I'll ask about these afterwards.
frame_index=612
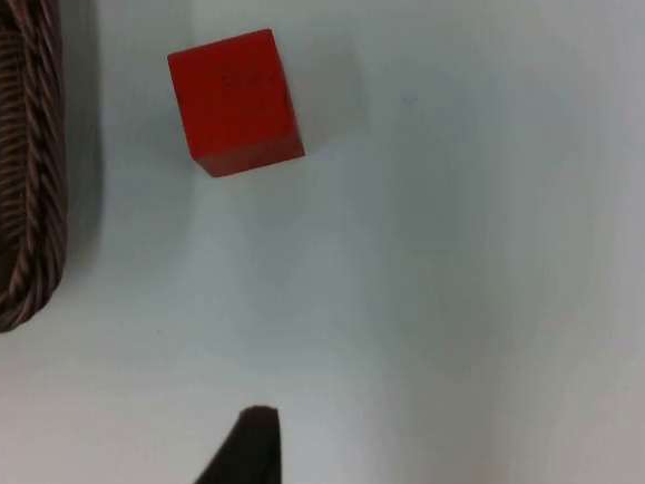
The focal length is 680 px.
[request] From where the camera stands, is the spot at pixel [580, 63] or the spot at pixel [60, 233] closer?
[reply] It looks like the spot at pixel [60, 233] is nearer.
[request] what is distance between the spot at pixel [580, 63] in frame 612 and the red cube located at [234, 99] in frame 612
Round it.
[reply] The distance is about 18 cm.
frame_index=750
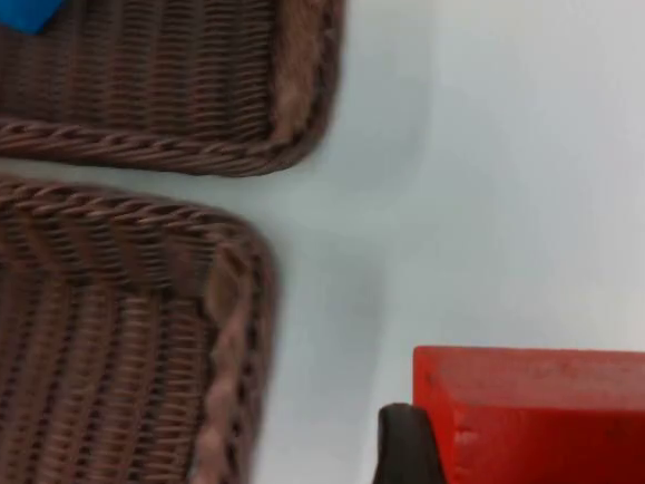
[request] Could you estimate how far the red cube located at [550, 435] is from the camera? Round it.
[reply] Approximately 9 cm.
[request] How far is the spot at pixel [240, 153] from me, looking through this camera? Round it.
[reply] It's 30 cm away.
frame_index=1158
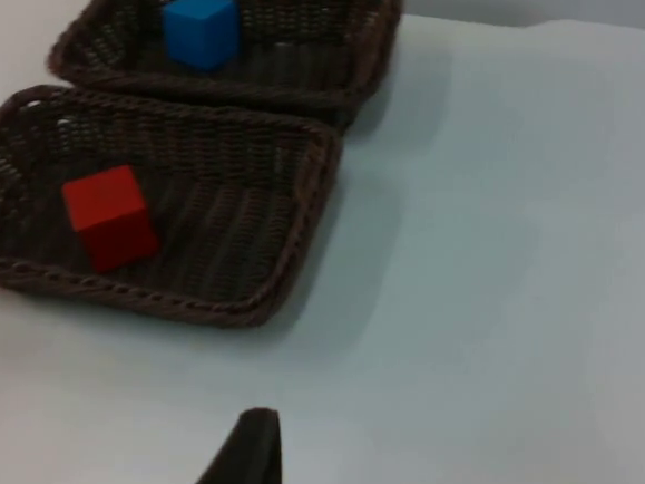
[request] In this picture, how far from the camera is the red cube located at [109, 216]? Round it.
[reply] It's about 47 cm away.
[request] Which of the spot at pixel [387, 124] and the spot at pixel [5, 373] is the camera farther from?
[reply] Farther: the spot at pixel [387, 124]
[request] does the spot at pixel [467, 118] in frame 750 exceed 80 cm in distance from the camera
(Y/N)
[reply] N
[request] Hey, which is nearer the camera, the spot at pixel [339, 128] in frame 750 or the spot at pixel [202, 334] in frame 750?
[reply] The spot at pixel [202, 334] in frame 750 is the nearer one.
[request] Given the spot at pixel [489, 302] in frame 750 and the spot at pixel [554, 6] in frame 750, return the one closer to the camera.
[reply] Looks like the spot at pixel [489, 302] in frame 750.
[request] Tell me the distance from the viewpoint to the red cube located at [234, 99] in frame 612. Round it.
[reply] The camera is 30 cm from the red cube located at [234, 99] in frame 612.
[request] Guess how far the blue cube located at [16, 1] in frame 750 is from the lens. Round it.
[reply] I'd say 37 cm.
